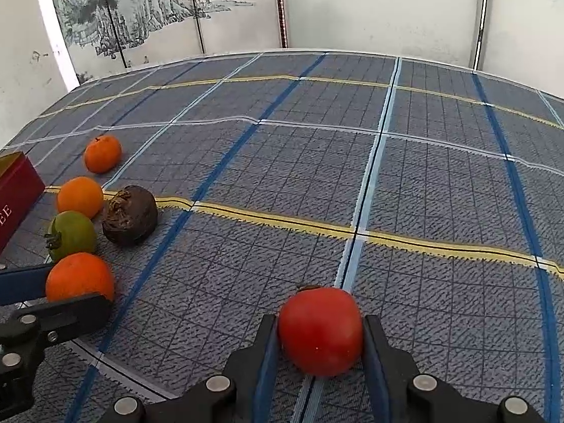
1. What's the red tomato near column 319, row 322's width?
It's about 3.0 centimetres across.
